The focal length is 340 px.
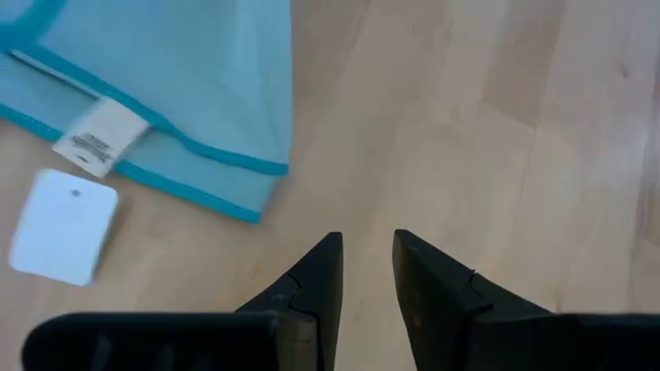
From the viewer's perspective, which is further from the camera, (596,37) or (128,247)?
(596,37)

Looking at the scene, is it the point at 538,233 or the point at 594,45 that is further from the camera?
the point at 594,45

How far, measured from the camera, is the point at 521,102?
0.786 ft

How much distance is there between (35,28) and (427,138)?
0.731 feet

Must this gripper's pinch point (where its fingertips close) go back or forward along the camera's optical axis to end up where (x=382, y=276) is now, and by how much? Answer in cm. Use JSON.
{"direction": "forward", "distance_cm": 7.8}

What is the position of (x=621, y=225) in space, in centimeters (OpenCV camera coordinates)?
(20.7, 2.6, 23.7)

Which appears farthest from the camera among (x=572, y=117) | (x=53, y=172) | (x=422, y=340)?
(x=572, y=117)

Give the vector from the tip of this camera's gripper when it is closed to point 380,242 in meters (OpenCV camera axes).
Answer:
(0.017, 0.011, 0.082)

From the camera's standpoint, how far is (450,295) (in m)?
0.064

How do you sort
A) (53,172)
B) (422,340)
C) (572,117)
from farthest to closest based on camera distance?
(572,117) → (53,172) → (422,340)

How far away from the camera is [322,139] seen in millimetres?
197

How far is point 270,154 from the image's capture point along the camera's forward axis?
0.187m

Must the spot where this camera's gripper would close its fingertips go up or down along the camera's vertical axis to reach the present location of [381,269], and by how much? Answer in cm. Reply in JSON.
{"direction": "down", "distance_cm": 2.6}

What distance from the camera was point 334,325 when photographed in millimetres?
83

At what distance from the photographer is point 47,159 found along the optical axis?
16.1cm

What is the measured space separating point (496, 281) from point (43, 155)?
10.08 inches

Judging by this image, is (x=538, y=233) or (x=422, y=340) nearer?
(x=422, y=340)

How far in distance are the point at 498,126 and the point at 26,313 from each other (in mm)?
282

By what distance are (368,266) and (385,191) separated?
0.045 meters

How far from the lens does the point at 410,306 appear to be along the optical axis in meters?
0.079

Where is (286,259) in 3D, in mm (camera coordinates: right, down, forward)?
(-25, 37, 178)

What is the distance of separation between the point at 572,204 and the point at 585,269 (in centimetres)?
4.4

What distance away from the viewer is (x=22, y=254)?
0.149 meters

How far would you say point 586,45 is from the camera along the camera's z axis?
0.880ft

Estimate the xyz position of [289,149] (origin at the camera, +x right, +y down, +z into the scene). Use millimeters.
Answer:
(-25, -23, 191)

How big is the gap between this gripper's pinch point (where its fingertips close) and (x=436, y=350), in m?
0.048

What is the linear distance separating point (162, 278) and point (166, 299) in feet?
0.033
